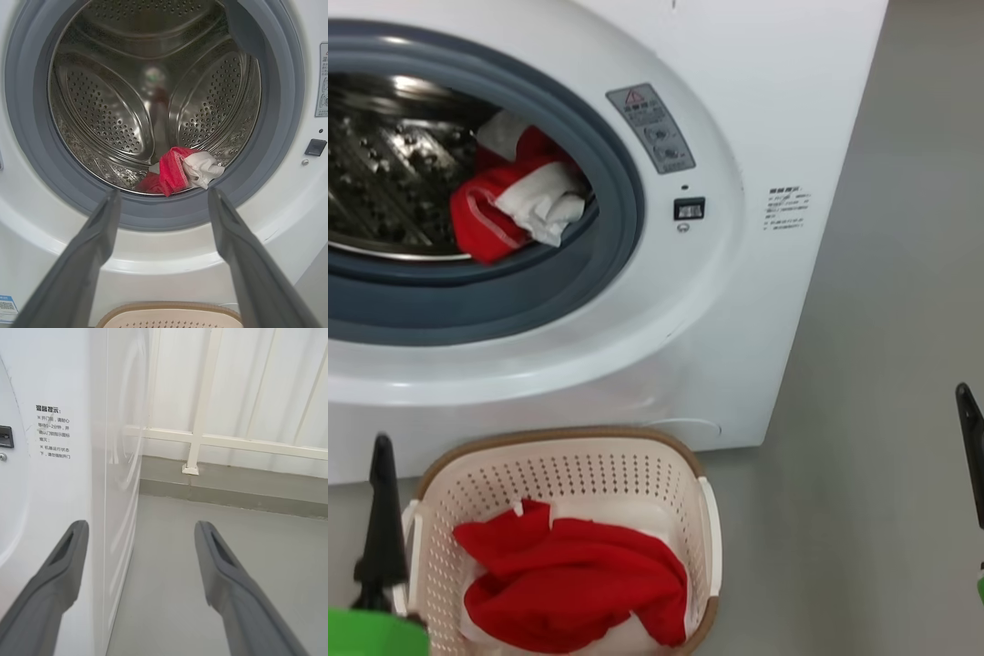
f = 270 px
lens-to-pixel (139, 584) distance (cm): 74
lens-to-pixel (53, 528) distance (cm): 29
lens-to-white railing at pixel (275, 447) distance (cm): 125
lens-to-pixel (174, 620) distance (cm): 66
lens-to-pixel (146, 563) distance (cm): 82
